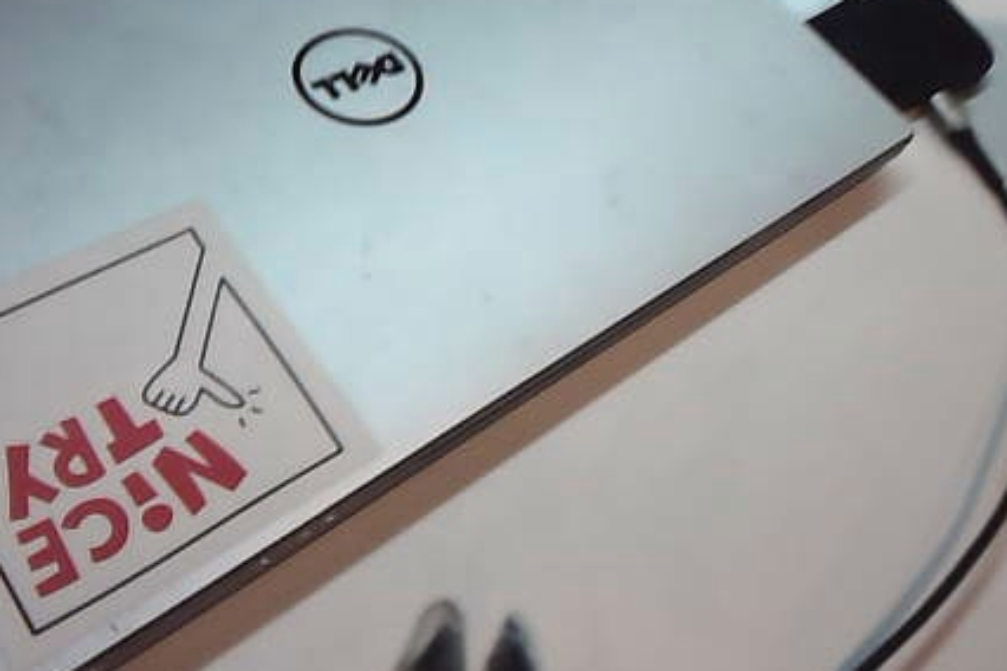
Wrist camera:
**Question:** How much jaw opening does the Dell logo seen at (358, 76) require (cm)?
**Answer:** 4 cm

